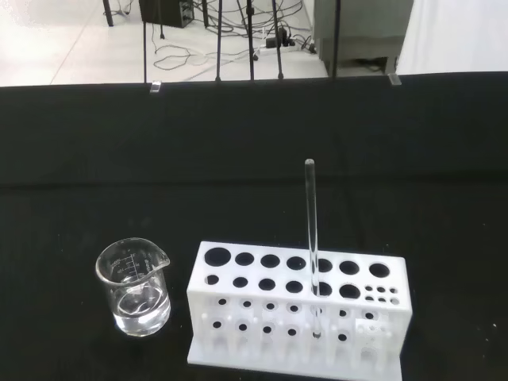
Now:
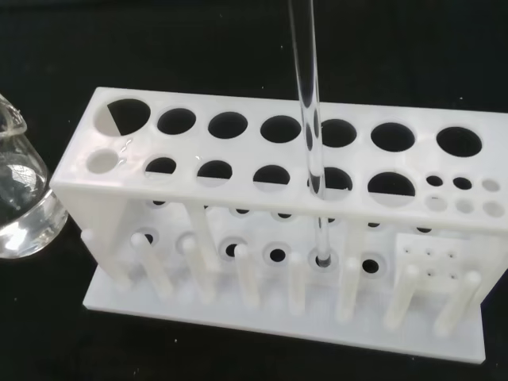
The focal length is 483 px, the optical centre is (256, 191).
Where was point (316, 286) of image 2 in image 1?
[314, 348]
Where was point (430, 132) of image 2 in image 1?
[366, 265]
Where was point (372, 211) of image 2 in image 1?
[342, 302]
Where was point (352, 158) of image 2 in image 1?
[331, 277]
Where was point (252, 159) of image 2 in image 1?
[284, 278]
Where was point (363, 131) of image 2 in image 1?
[335, 264]
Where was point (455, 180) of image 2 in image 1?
[377, 288]
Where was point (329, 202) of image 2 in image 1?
[322, 297]
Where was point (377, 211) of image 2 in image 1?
[344, 302]
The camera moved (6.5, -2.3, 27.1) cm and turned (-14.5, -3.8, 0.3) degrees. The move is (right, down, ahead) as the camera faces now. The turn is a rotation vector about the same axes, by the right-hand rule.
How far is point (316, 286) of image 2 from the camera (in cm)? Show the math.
In image 1: (314, 348)
Lens distortion: small
Without the rotation = (314, 348) rotated by (14.5, 3.8, -0.3) degrees = (344, 221)
Parallax in y = 221 - 286 = -65 px
Pixels from centre = 221 - 191 = 30 px
Depth = (focal length · move down - pixels from centre · move ahead) / parallax = (483 · (-2.3) - 30 · 27.1) / (-65) = (-1110.9 - 813) / (-65) = -1923.9 / (-65) = 29.6 cm
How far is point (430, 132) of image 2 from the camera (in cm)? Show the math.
In image 1: (366, 265)
Lens distortion: small
Without the rotation = (366, 265) rotated by (14.5, 3.8, -0.3) degrees = (400, 142)
Parallax in x = 400 - 430 = -30 px
Pixels from centre = 400 - 256 = 144 px
Depth = (focal length · move right - pixels from centre · move ahead) / parallax = (483 · 6.5 - 144 · 27.1) / (-30) = (3139.5 - 3902.4) / (-30) = -762.9 / (-30) = 25.4 cm
